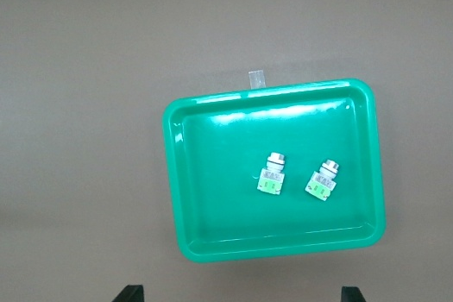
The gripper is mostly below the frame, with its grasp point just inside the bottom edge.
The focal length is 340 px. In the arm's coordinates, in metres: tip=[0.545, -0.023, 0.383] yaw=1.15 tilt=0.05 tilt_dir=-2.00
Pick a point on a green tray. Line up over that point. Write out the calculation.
Green tray: at (210, 233)
Where the gripper would land: (270, 187)
Gap right in the picture: about -0.102 m
Gap up in the picture: about -0.081 m
Picture right, in the arm's axes = (cos(yaw), sin(yaw)) = (cos(1.15), sin(1.15)) = (0.408, 0.913)
Picture up, in the arm's axes = (-sin(yaw), cos(yaw)) = (-0.913, 0.408)
Move = gap right * picture right + gap up * picture up = -0.102 * (0.408, 0.913) + (-0.081) * (-0.913, 0.408) = (0.032, -0.126) m
Goal = tip + move = (0.545, -0.023) + (0.032, -0.126) = (0.577, -0.149) m
Distance to move = sqrt(0.032^2 + (-0.126)^2) = 0.130 m
Lined up already (within 0.02 m)? 0.130 >= 0.02, so no
